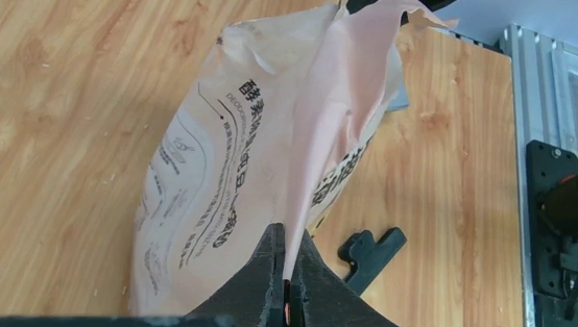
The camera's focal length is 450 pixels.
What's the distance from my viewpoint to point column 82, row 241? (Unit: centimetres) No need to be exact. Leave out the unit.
39
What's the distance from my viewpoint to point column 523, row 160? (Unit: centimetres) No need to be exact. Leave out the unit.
56
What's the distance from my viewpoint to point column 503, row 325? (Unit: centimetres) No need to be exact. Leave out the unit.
45
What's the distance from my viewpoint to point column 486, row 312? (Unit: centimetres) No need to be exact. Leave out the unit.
45
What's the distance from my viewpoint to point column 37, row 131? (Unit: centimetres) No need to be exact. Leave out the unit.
43
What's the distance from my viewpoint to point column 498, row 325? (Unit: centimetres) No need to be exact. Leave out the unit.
45
